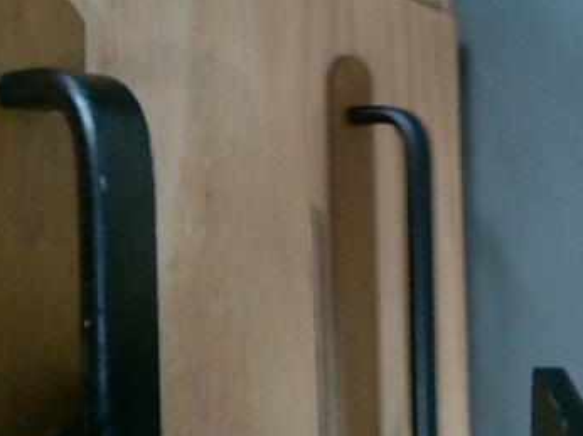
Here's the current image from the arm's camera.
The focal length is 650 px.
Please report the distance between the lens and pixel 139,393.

Estimated at 13.1 cm.

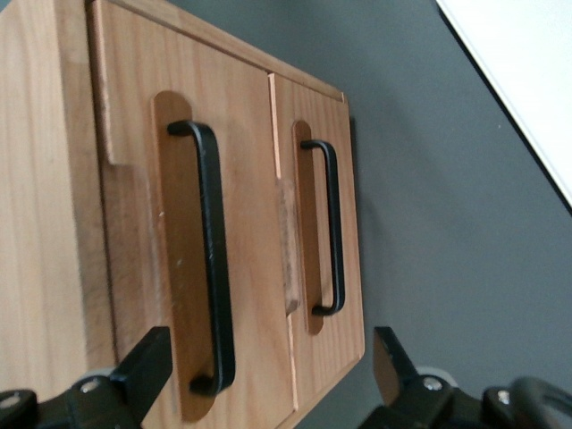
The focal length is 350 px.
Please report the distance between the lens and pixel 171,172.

Estimated at 19.2 cm.

